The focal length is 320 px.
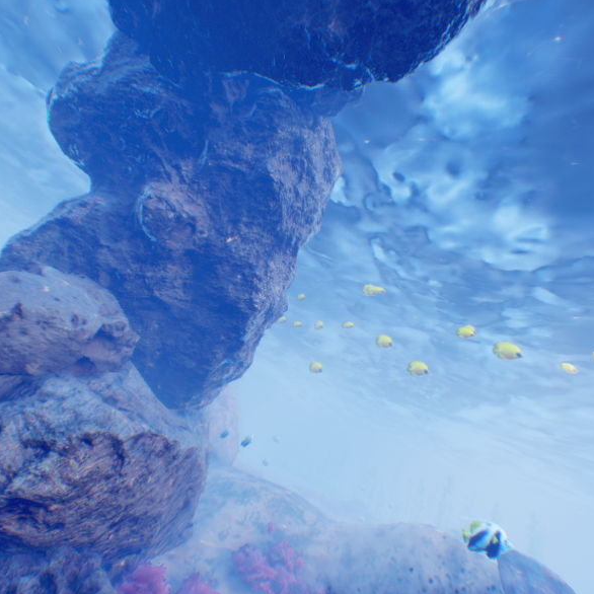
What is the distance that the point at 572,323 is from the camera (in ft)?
44.8

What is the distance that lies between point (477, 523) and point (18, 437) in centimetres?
768

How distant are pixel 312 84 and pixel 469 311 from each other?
13.6 metres

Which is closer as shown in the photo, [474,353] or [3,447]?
[3,447]

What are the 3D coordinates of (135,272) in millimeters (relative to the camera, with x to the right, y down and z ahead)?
(-4154, -632, 8225)

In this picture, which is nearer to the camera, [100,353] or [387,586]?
[100,353]

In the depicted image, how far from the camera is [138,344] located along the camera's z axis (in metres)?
9.02

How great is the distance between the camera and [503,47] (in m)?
6.94

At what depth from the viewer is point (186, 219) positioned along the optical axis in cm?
794

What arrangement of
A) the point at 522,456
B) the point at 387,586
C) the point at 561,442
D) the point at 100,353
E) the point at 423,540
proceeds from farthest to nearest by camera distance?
the point at 522,456 → the point at 561,442 → the point at 423,540 → the point at 387,586 → the point at 100,353

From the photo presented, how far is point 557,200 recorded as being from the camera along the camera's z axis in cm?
933

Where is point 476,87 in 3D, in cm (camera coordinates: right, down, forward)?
(415, -485, 773)

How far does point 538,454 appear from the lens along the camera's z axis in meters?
33.3

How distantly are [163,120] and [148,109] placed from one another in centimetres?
36

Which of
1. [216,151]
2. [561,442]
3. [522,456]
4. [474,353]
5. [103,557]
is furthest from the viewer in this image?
[522,456]

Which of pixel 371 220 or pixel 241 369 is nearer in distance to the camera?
pixel 241 369

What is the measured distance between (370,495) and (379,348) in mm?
35013

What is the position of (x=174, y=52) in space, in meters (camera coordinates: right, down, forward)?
(-2.47, -4.93, 6.59)

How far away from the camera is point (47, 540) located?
4.57 metres

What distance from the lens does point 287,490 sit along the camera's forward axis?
15.6m

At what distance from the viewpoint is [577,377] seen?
1721 cm

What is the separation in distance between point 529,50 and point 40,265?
1102 cm

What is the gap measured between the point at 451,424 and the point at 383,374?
1328cm
